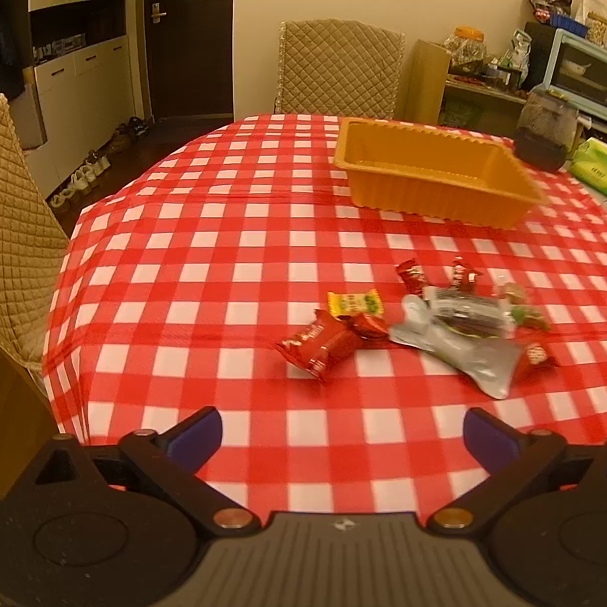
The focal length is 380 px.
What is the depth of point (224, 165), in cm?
52.7
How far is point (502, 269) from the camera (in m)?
0.411
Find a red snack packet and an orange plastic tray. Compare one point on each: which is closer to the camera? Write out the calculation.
Red snack packet: at (413, 276), depth ≈ 35.7 cm
Orange plastic tray: at (447, 185), depth ≈ 40.2 cm
Depths: 35.7 < 40.2
Closer to the camera: red snack packet
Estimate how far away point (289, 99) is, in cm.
115.9
